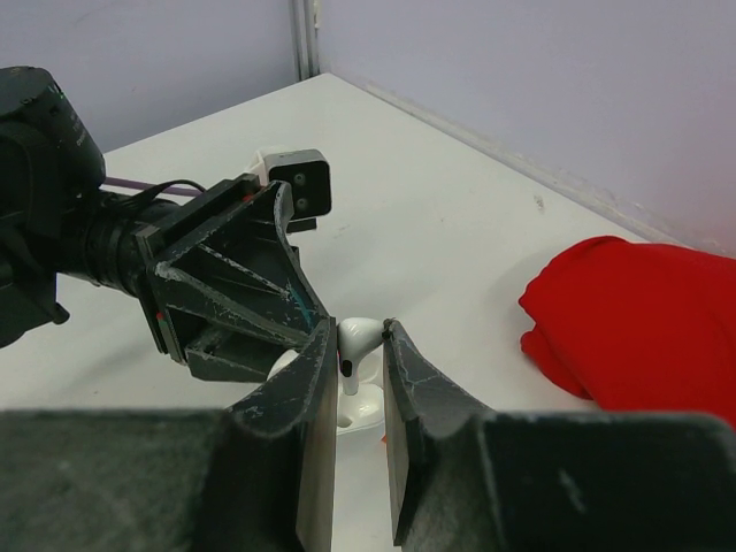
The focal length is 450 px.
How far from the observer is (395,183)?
558 millimetres

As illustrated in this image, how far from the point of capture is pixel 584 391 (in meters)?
0.357

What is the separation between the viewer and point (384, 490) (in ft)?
1.034

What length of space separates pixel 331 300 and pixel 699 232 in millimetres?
383

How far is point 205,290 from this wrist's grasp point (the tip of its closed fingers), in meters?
0.074

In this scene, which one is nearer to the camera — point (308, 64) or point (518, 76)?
point (518, 76)

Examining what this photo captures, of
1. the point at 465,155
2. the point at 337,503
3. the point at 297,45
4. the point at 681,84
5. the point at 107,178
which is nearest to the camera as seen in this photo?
the point at 337,503

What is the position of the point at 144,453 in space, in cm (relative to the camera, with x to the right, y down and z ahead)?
(-1.6, 1.3, 3.2)

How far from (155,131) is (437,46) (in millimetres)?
432

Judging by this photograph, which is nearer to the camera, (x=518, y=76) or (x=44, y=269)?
(x=44, y=269)

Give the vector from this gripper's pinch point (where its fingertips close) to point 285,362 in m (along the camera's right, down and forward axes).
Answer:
(-0.030, 0.017, 0.027)

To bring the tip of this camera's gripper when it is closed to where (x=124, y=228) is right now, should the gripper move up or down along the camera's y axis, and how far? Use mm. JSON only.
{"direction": "up", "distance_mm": 42}

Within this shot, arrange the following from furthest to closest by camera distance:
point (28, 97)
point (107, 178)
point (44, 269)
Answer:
point (107, 178) > point (44, 269) > point (28, 97)

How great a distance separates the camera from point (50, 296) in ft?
0.844

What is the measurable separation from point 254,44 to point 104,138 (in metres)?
0.271

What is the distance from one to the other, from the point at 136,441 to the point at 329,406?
52mm

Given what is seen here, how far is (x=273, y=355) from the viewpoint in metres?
0.201

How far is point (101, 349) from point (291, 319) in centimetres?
28.9

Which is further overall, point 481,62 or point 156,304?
point 481,62

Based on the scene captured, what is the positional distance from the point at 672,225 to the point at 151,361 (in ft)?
1.750

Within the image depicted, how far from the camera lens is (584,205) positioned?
20.92 inches

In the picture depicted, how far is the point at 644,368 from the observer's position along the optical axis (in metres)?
0.320

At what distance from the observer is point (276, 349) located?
202 mm

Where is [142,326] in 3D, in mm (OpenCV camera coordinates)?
(-206, 44, 407)

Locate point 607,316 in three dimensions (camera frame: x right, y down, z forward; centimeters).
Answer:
(18.5, 3.0, 34.4)

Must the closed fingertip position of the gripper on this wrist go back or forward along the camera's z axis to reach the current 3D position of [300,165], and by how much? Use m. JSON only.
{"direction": "forward", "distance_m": 0.134}

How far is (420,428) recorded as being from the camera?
62 mm
